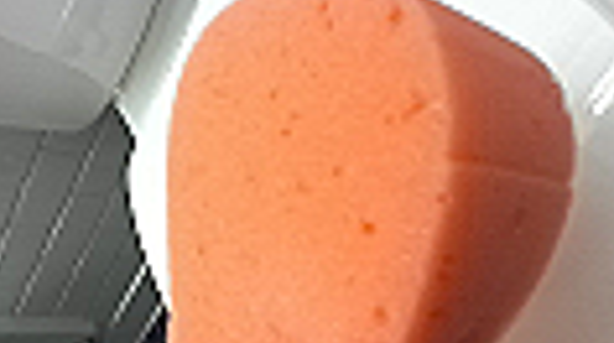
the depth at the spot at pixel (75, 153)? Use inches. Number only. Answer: 30.3
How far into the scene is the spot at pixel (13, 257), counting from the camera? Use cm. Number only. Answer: 80.8
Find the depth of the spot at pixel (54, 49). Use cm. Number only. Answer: 46.5
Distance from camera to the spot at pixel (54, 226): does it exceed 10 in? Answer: yep
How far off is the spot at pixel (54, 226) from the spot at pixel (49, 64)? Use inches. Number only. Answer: 18.0
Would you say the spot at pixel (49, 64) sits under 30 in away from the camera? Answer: yep
